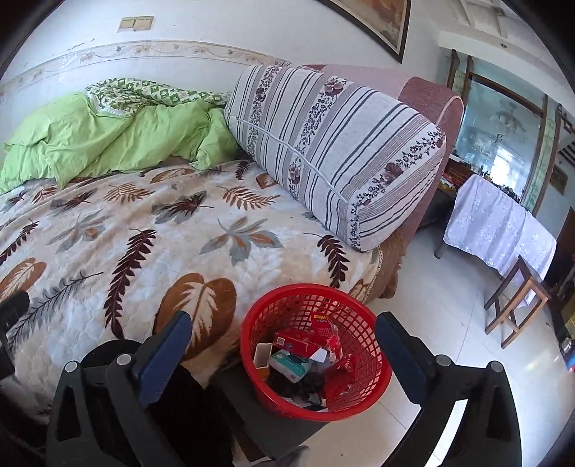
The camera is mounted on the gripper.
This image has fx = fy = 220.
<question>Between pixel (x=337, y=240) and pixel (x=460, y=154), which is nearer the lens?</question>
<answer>pixel (x=337, y=240)</answer>
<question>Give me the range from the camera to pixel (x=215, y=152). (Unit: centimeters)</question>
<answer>69.3 cm</answer>
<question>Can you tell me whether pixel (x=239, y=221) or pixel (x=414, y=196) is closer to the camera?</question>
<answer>pixel (x=414, y=196)</answer>
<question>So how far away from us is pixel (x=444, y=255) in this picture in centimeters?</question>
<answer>151.3 cm</answer>
